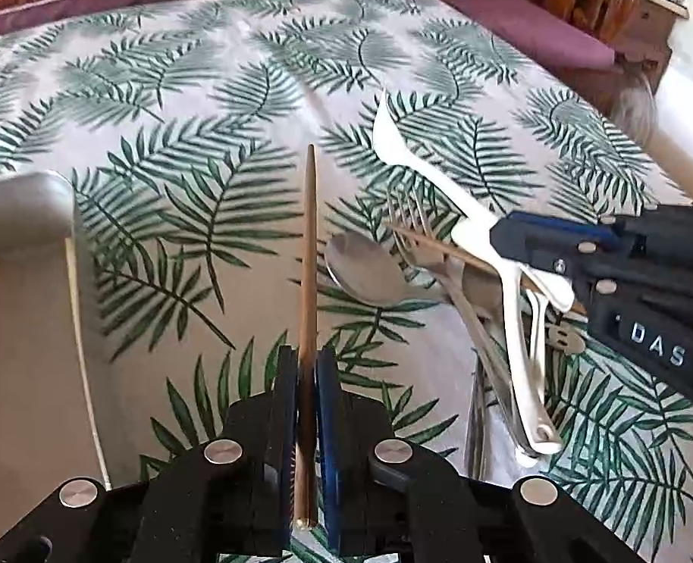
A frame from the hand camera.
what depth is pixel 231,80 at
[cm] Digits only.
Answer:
38.4
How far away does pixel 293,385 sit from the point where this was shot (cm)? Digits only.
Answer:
10.4
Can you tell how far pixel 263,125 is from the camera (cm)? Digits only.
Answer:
34.3
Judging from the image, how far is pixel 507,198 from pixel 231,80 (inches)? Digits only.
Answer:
10.2
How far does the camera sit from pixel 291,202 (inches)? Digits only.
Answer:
11.5
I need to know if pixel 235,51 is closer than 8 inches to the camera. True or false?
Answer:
False.
